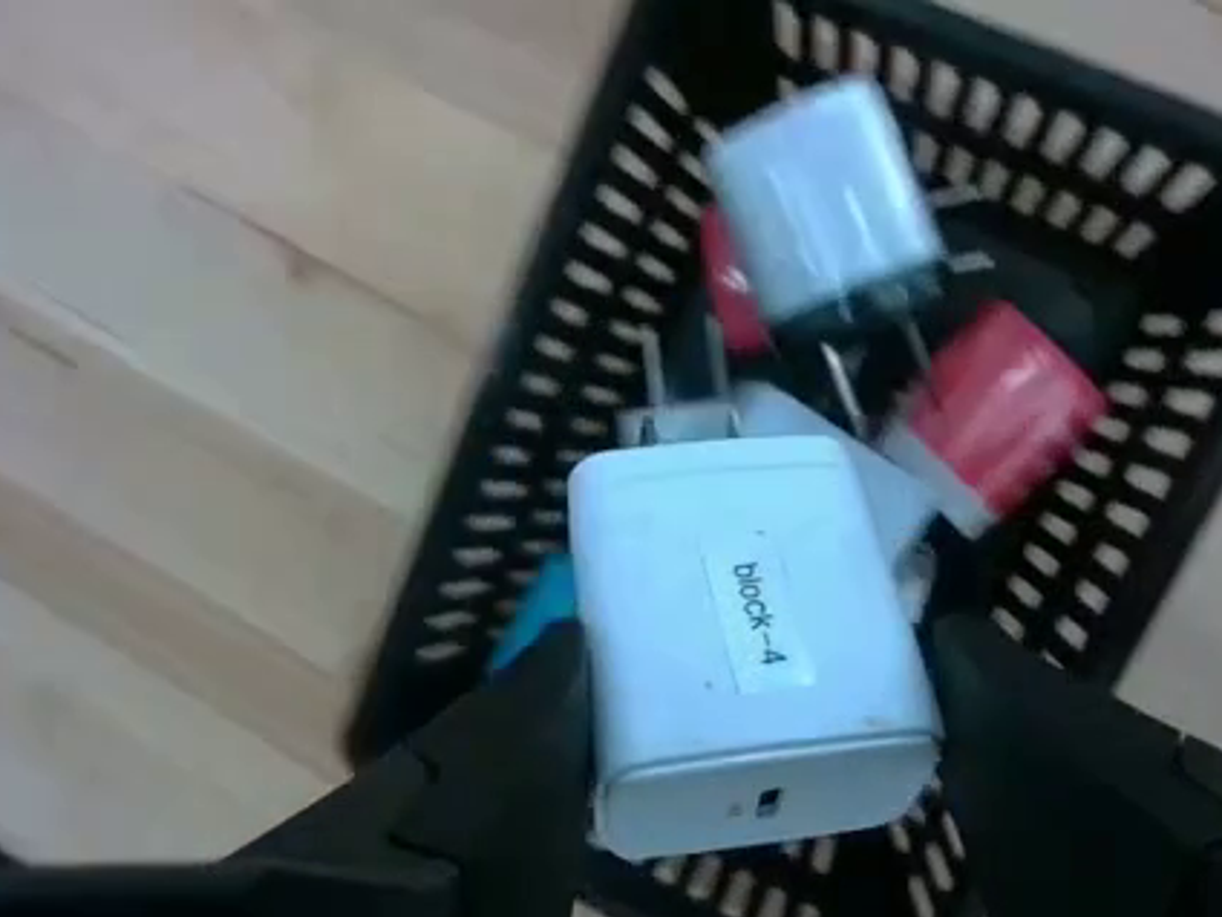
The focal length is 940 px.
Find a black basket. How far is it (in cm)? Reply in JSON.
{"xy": [1165, 226], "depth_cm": 15.5}
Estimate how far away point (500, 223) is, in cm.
21.1
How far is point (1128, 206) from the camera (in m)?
0.16
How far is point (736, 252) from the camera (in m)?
0.15
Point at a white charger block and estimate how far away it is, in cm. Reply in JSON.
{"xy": [768, 733], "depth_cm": 10.0}
